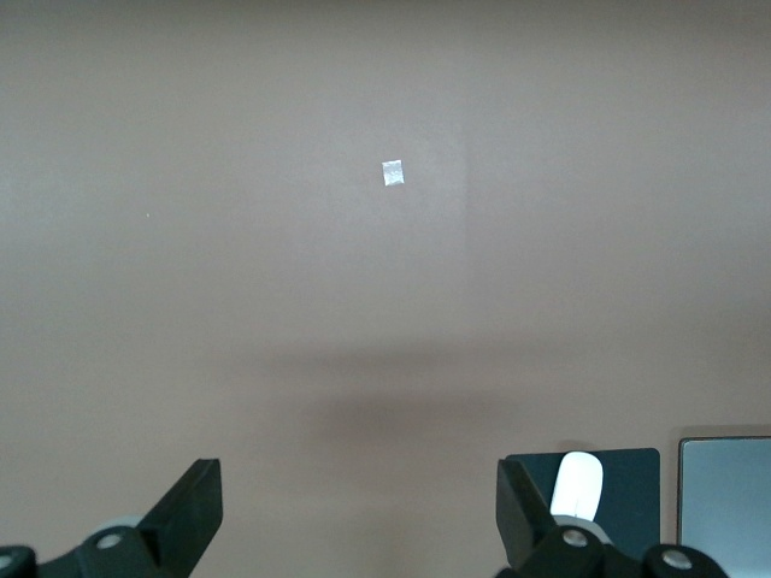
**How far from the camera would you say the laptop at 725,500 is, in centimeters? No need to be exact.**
61 centimeters.

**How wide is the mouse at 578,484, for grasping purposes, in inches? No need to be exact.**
Maybe 2 inches.

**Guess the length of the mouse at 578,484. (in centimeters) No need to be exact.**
Probably 9 centimeters.

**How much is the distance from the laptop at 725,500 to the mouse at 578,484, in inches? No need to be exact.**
Straight line: 8 inches.

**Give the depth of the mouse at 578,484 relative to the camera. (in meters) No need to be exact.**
0.61 meters or so.

